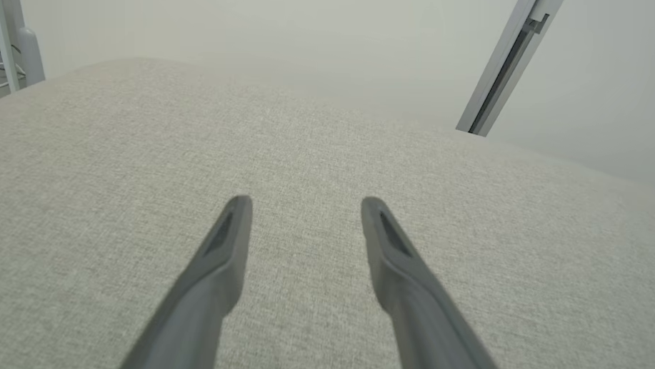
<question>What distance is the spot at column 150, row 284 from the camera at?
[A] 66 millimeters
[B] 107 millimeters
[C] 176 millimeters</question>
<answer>C</answer>
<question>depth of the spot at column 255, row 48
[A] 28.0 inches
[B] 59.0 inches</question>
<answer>A</answer>
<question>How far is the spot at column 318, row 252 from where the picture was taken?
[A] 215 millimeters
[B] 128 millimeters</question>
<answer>A</answer>
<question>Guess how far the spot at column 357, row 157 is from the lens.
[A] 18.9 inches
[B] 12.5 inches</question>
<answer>B</answer>
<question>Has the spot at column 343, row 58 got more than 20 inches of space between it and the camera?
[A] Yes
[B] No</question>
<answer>A</answer>
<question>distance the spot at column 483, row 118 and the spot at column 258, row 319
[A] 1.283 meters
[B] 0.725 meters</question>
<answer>B</answer>
